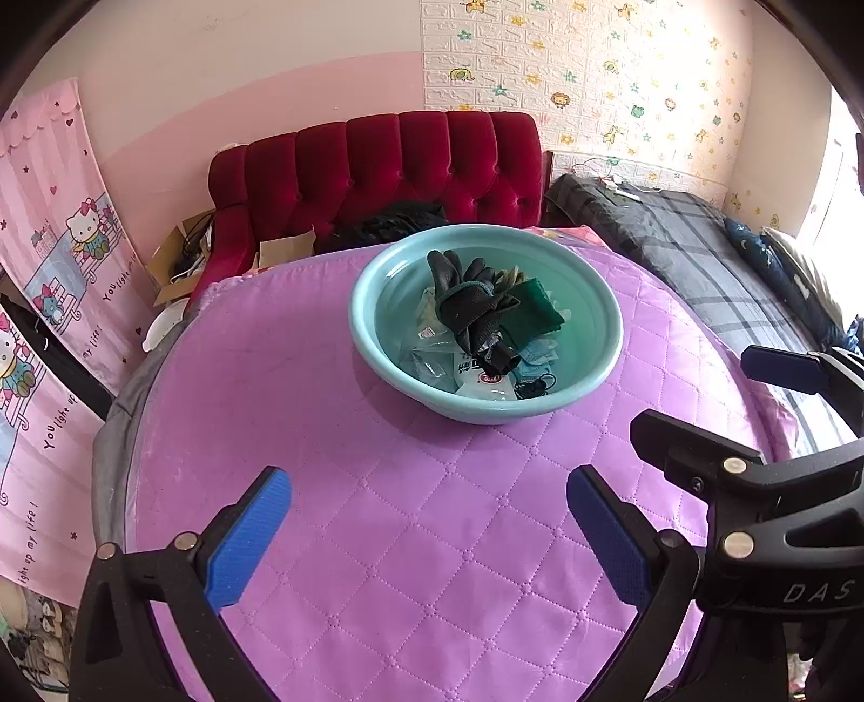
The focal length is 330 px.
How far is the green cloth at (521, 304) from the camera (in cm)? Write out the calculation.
Actual span ≈ 6.0 cm
Opposite edges: (511, 288), (540, 335)
Apparent span = √((540 − 511)² + (335 − 288)²) = 55 px
Distance = focal length × actual span / apparent span = 330 × 6.0 / 55 = 36.0 cm
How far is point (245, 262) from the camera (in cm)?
94.2
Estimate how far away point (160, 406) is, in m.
0.334
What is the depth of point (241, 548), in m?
0.075
